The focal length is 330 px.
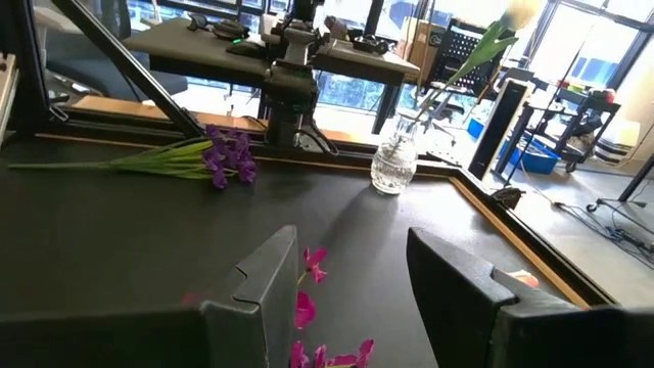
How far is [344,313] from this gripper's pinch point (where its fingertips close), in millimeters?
239

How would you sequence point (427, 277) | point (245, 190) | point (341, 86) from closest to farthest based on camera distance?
point (427, 277)
point (245, 190)
point (341, 86)

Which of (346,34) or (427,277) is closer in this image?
(427,277)

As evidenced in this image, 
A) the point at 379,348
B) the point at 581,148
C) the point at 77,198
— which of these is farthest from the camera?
the point at 581,148

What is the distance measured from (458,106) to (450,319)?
11.971 ft

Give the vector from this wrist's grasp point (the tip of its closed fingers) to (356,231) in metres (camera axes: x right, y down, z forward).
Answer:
(0.019, 0.045, 0.333)

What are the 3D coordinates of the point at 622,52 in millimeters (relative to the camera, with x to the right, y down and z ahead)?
(3459, -1571, 3939)

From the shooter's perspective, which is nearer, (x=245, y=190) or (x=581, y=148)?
(x=245, y=190)

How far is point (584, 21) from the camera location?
11.809 ft

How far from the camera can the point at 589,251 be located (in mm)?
2435

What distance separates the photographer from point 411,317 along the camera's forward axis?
1.105 ft

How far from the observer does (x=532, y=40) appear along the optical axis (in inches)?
147.87

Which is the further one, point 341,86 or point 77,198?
point 341,86

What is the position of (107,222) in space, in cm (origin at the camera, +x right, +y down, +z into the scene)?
(-24.2, 4.1, 35.2)

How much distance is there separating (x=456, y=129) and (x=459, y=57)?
1.479m

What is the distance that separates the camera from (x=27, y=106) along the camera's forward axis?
0.440 m

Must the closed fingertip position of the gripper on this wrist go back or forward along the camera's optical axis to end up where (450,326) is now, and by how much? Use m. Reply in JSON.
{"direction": "back", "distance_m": 0.032}

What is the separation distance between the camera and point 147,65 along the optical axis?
0.825 m

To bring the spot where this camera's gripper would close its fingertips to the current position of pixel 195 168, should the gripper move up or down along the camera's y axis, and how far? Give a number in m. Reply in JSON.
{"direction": "up", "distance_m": 0.040}

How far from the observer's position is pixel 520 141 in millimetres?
3526

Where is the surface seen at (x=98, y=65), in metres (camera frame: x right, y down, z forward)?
(-1.136, -0.570, 1.586)

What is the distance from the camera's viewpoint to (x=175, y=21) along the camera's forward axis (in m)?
1.121

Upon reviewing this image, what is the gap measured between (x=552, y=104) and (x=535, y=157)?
0.693 meters

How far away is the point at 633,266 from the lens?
239.8cm

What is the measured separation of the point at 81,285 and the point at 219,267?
0.114m

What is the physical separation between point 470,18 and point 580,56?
2.835 meters

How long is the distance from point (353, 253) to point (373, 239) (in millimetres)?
45
